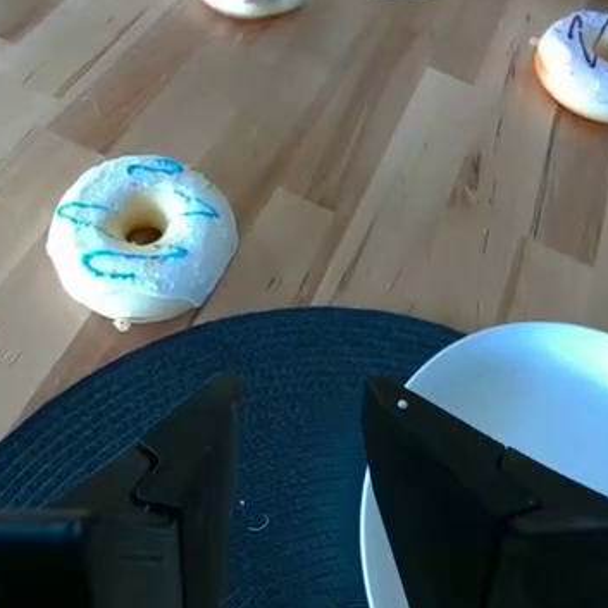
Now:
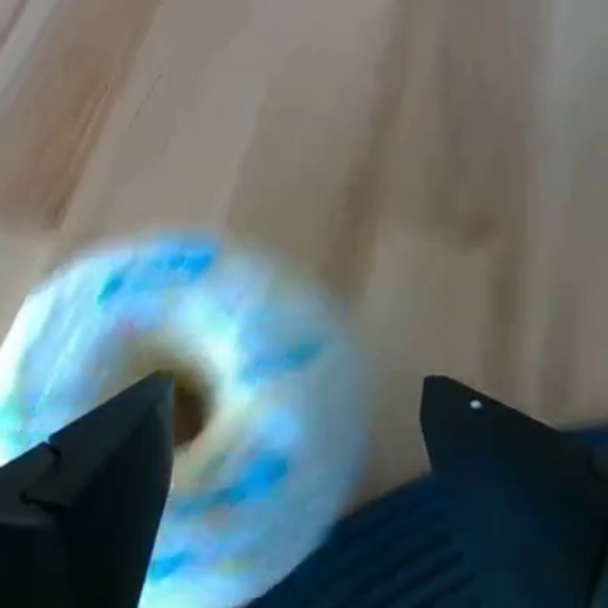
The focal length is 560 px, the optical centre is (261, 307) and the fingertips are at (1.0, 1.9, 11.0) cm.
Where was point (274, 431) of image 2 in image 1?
[188, 238]
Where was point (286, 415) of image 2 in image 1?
[196, 233]
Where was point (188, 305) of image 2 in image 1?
[164, 183]
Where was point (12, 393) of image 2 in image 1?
[75, 200]
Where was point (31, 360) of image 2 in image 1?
[86, 190]
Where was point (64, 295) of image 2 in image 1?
[108, 169]
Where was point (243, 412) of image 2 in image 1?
[178, 229]
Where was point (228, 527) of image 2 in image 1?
[152, 269]
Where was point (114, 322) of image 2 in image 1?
[128, 183]
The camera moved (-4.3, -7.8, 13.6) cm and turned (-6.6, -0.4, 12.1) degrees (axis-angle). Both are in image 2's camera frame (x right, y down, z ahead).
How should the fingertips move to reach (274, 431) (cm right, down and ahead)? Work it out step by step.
Same point in image 1: (188, 238)
Lens distortion: small
Without the rotation = (188, 238) rotated by (6.6, 0.4, -12.1) degrees = (171, 189)
Shift in y = 189 - 431 = -242 px
Pixels from centre = 189 - 307 = -118 px
Depth = (focal length × move down - pixels from centre × move ahead) / shift = (560 × (-7.8) - (-118) × 13.6) / (-242) = (-4368 - (-1604.8)) / (-242) = -2763.2 / (-242) = 11.4 cm
Right of the camera = (x - centre x) × depth / focal length = (274 - 261) × 11.4 / 560 = 0.3 cm
Down from the camera = (y - centre y) × depth / focal length = (431 - 307) × 11.4 / 560 = 2.5 cm
From the fingertips = (right, down, depth) - fingertips = (0.3, 2.5, 11.4) - (1.0, 1.9, 11.0) = (-0.7, 0.6, 0.4) cm
Would closing now pinch that exact spot? yes
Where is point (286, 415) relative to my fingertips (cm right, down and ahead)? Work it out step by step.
Same point in image 1: (196, 233)
Lens distortion: small
Without the rotation = (196, 233) rotated by (6.6, 0.4, -12.1) degrees = (177, 182)
Shift in y = 182 - 415 = -233 px
Pixels from centre = 182 - 307 = -125 px
Depth = (focal length × move down - pixels from centre × move ahead) / shift = (560 × (-7.8) - (-125) × 13.6) / (-233) = (-4368 - (-1700)) / (-233) = -2668 / (-233) = 11.5 cm
Right of the camera = (x - centre x) × depth / focal length = (286 - 261) × 11.5 / 560 = 0.5 cm
Down from the camera = (y - centre y) × depth / focal length = (415 - 307) × 11.5 / 560 = 2.2 cm
From the fingertips = (right, down, depth) - fingertips = (0.5, 2.2, 11.5) - (1.0, 1.9, 11.0) = (-0.5, 0.3, 0.5) cm
Would closing now pinch that exact spot? yes
